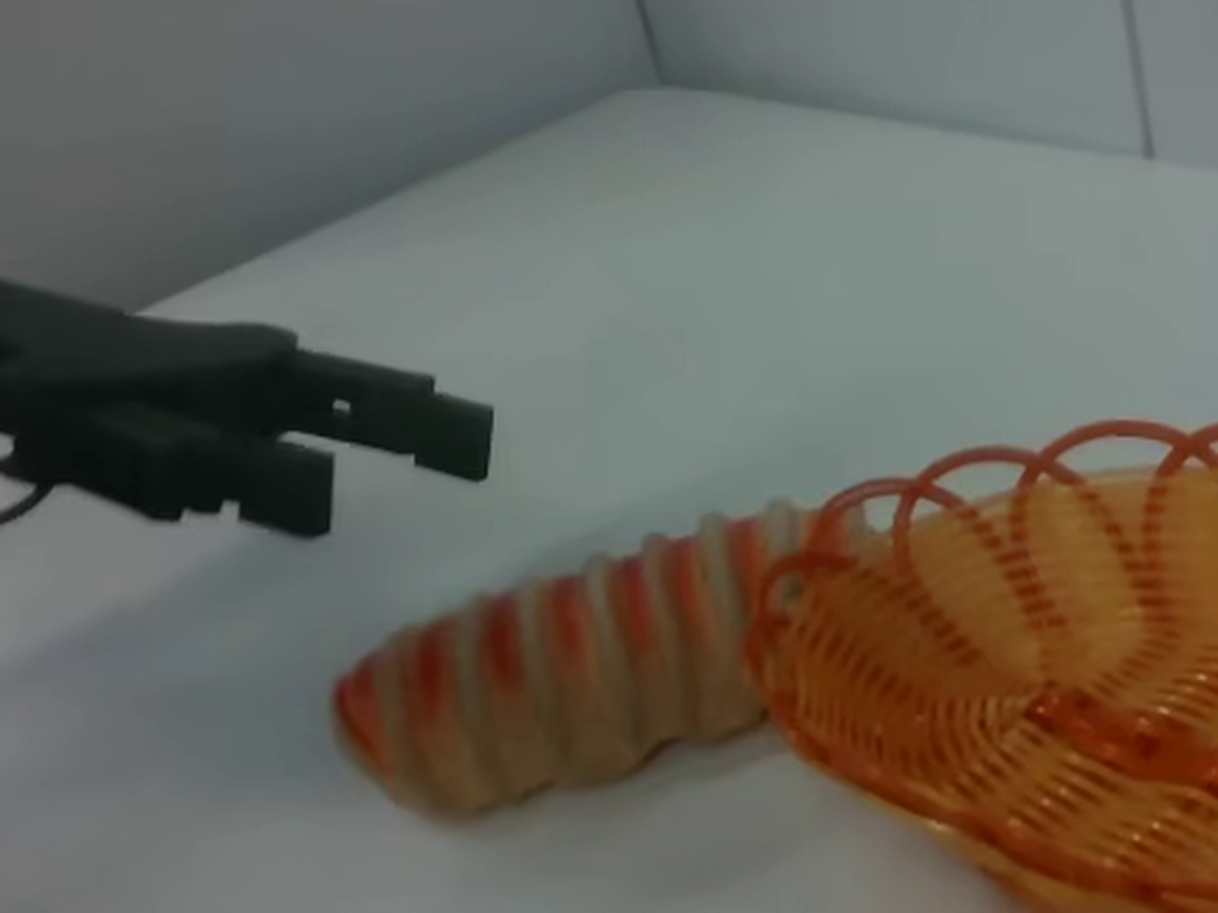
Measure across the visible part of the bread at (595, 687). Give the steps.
Real span ~ 5.6 cm
Endpoints: (556, 575), (627, 775)
Apparent span = sqrt((627 - 556)**2 + (775 - 575)**2) = 212 px
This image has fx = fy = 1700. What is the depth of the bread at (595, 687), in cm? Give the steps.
Depth = focal length * real span / apparent span = 1700 * 5.6 / 212 = 44.9 cm
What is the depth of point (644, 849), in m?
0.402
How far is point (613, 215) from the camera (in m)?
0.808
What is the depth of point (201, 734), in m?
0.502
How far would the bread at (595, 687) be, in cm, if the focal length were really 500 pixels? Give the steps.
Depth = focal length * real span / apparent span = 500 * 5.6 / 212 = 13.2 cm
